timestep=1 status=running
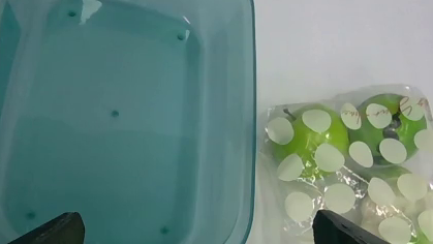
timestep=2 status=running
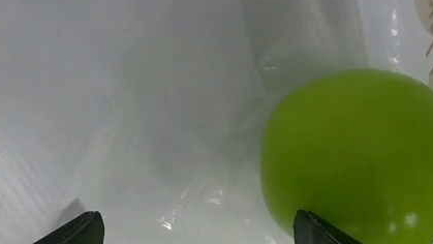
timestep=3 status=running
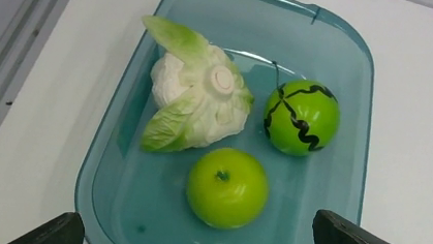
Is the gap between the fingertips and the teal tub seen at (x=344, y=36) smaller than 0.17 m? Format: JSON {"result": false}
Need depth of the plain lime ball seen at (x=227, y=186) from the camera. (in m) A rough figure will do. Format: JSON {"result_m": 0.37}
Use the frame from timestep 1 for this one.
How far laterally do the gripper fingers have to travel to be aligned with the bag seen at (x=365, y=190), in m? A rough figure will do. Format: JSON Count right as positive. {"right_m": 0.16}
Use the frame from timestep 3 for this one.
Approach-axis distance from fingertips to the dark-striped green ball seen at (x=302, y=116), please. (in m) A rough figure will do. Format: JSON {"result_m": 0.22}
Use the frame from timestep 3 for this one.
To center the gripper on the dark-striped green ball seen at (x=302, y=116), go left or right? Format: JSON {"result": "right"}
